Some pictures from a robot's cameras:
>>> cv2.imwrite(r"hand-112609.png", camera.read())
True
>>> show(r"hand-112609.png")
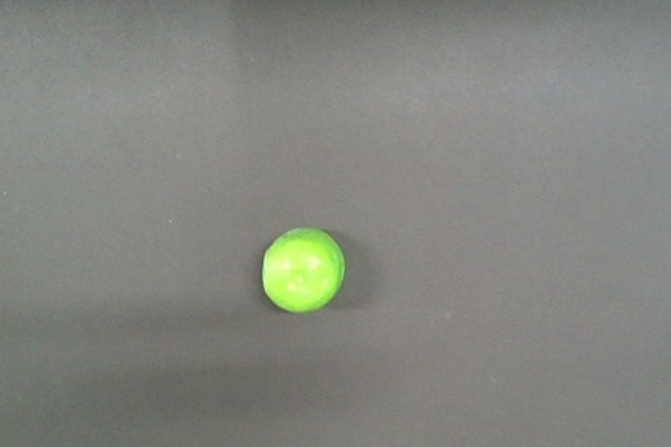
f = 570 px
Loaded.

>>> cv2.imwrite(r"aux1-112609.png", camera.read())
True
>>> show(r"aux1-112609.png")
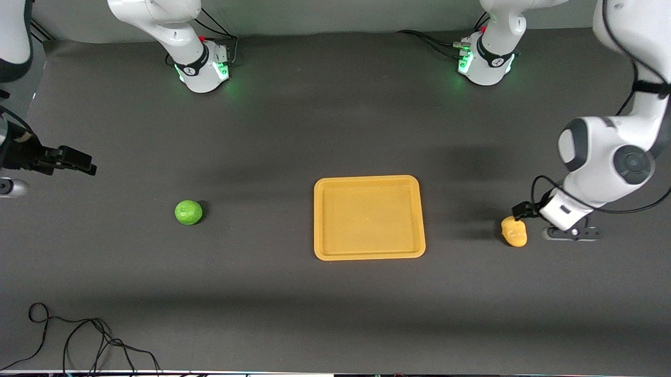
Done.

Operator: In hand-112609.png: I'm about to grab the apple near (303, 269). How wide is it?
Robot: 7.6 cm
